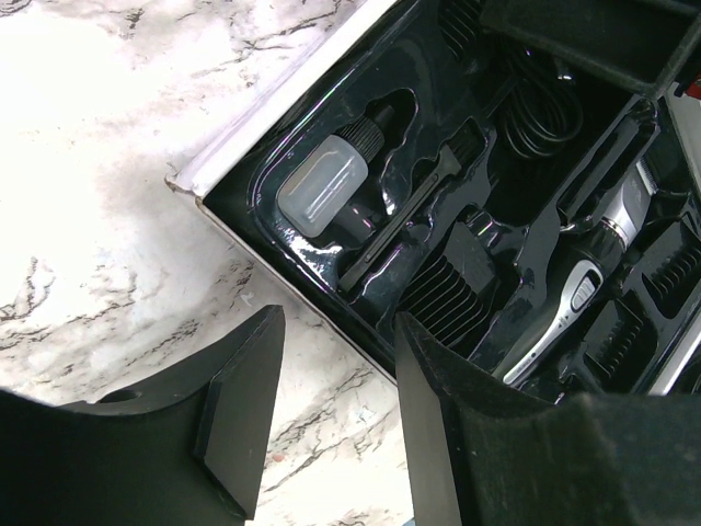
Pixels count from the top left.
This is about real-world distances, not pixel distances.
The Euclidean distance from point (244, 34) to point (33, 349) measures 14.3 cm.
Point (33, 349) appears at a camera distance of 15.5 cm.
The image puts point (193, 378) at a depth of 8.5 cm.
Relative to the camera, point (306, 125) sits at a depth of 13.0 cm.
